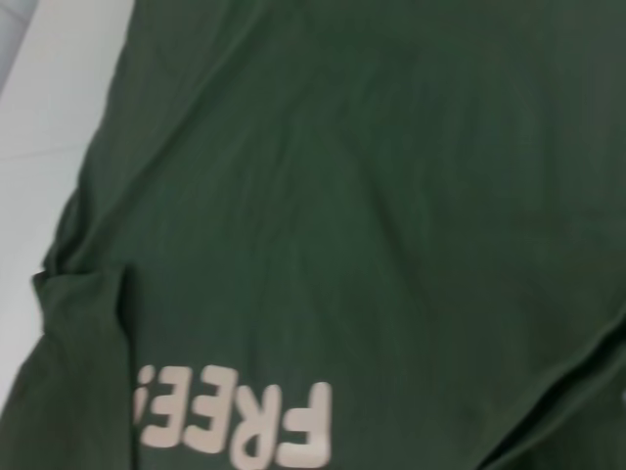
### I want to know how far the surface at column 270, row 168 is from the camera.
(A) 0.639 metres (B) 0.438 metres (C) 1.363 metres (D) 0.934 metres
B

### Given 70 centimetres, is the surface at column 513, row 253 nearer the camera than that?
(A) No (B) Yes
B

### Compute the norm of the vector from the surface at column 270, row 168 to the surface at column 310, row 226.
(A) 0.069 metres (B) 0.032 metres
A

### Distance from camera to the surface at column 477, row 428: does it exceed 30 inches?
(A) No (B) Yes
A

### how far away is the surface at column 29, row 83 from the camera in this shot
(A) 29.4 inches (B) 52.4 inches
A

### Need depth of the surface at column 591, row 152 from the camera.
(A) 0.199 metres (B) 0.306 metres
B

